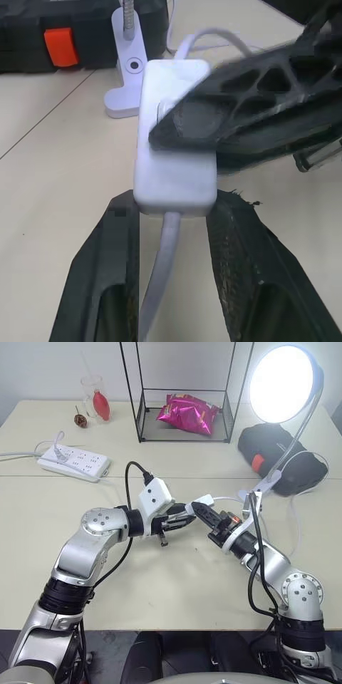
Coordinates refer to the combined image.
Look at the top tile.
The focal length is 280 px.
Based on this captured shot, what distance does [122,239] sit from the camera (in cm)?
6.9

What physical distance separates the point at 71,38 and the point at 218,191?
0.911 ft

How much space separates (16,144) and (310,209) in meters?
0.246

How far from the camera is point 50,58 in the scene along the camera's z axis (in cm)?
30.8

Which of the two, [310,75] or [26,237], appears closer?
[310,75]

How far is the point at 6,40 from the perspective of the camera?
0.951 ft

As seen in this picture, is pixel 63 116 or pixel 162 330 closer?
pixel 162 330

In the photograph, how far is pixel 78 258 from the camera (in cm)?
6.6

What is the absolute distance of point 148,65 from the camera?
3.93 inches

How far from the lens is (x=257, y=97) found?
76 mm

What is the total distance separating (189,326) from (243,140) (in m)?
0.113

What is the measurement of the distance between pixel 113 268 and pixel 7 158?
0.220m

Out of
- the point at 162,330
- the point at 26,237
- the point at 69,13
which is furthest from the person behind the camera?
the point at 69,13

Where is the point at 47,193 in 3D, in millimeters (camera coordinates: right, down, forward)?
(-95, 17, 209)

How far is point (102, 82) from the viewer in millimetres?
315

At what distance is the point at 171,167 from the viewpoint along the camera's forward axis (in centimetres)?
8.3

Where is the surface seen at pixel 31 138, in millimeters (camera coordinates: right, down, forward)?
(-130, -30, 253)
